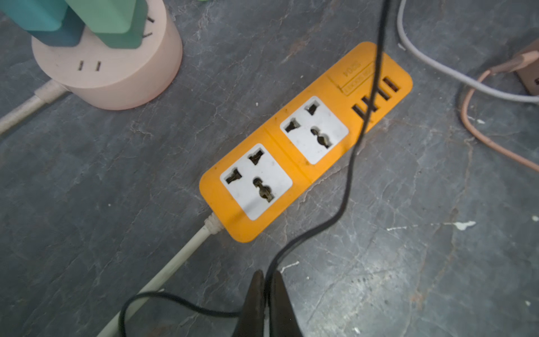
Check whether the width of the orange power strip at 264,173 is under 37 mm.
no
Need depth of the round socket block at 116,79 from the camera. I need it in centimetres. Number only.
13.3
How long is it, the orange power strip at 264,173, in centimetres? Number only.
13.1
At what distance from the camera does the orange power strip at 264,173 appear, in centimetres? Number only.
11.8
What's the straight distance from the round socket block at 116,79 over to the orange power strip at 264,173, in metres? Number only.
0.123
